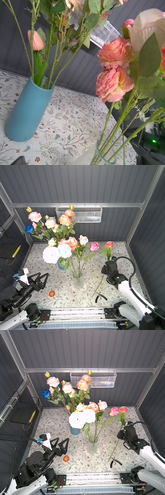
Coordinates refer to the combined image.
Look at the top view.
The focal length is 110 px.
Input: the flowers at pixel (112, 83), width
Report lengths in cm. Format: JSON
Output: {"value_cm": 6.8}
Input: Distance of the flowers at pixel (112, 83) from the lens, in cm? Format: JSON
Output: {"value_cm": 21.3}
